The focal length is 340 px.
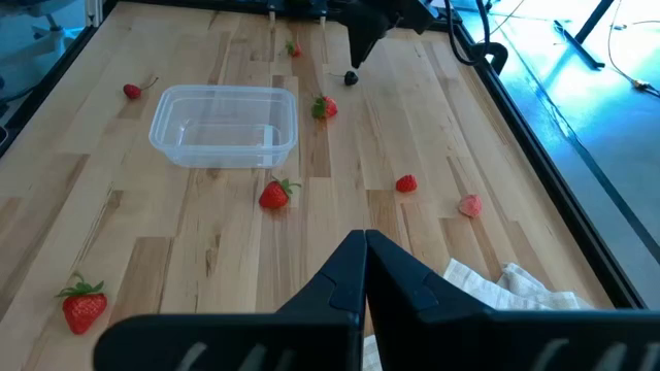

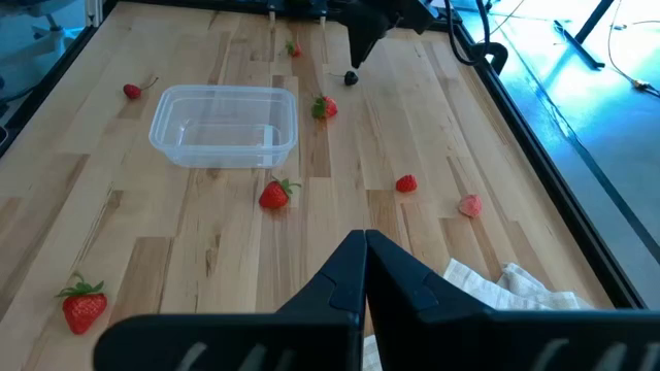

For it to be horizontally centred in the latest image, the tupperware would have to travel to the right.
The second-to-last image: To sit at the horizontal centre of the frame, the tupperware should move right.
